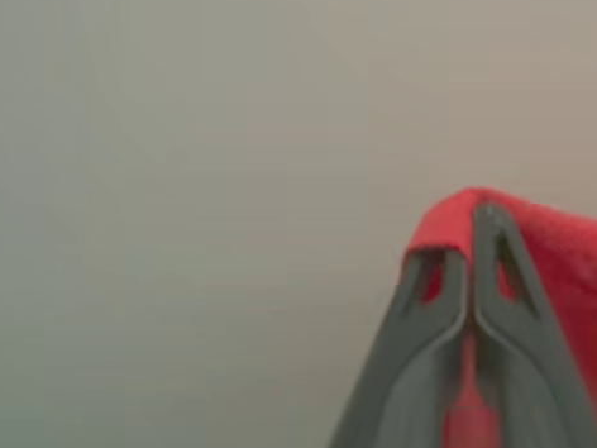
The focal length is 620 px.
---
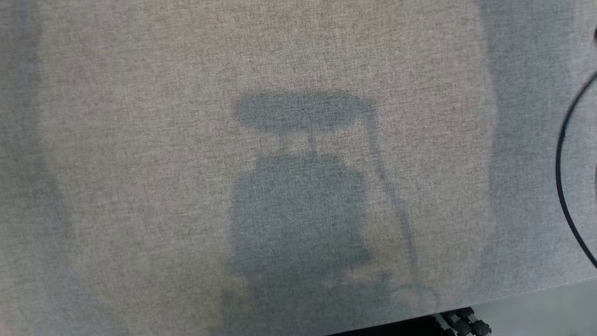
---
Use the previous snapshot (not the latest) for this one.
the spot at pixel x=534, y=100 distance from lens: 34.0 cm
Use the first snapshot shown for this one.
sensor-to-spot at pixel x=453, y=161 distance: 35.5 cm
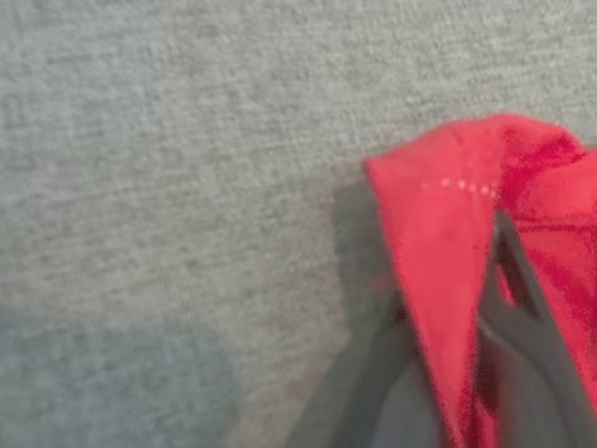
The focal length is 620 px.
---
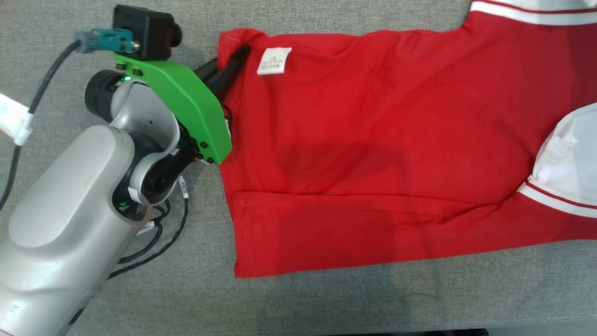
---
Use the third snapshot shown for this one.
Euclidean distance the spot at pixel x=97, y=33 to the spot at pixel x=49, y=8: 0.7 cm
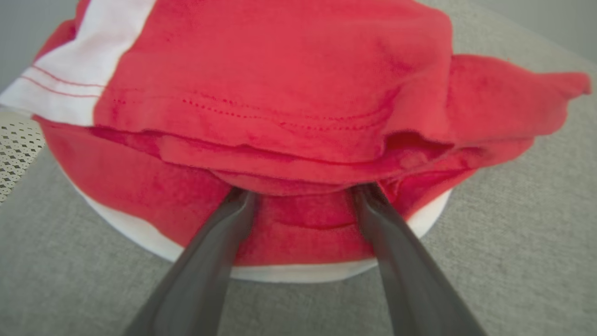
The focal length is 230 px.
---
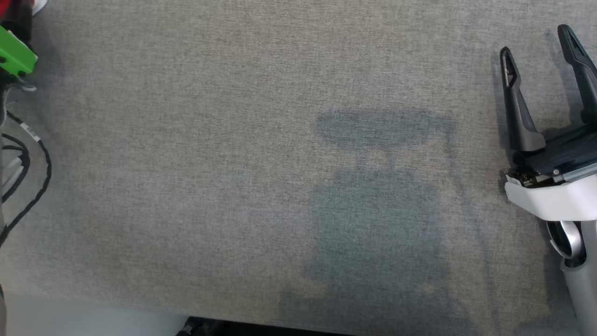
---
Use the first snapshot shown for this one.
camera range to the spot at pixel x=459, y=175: 36.0 cm
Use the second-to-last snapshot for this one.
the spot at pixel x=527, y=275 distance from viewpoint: 7.7 cm
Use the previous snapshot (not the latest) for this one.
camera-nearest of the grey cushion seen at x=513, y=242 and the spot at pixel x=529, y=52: the grey cushion seen at x=513, y=242
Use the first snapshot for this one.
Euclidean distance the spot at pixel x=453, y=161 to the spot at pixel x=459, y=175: 1.0 cm
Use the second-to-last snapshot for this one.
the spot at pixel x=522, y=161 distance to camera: 9.1 cm
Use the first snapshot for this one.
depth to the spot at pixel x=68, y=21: 30.5 cm
